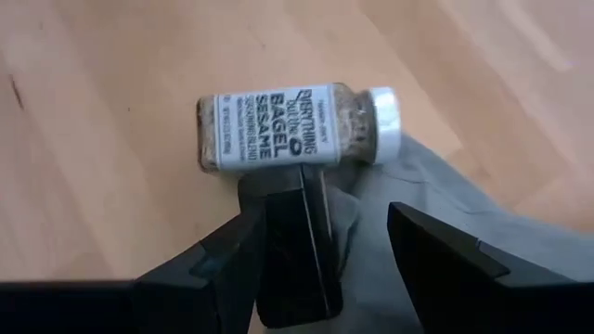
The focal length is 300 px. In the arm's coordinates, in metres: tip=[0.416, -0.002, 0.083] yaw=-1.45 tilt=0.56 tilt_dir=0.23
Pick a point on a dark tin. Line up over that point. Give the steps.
Dark tin: at (295, 243)
Spot straight below the gripper: (323, 218)
Gap right in the picture ≈ -0.010 m
Gap up in the picture ≈ -0.009 m
Picture right, in the arm's axes = (cos(yaw), sin(yaw)) = (cos(-1.45), sin(-1.45)) = (0.121, -0.993)
Picture up, in the arm's axes = (-sin(yaw), cos(yaw)) = (0.993, 0.121)
Move = gap right × picture right + gap up × picture up = -0.010 × (0.121, -0.993) + (-0.009) × (0.993, 0.121) = (-0.010, 0.009) m
Target = tip + move = (0.416, -0.002) + (-0.010, 0.009) = (0.406, 0.007) m
Length of the move = √((-0.010)² + 0.009²) = 0.013 m
Lined up already (within 0.02 m)? 0.013 < 0.02, so yes
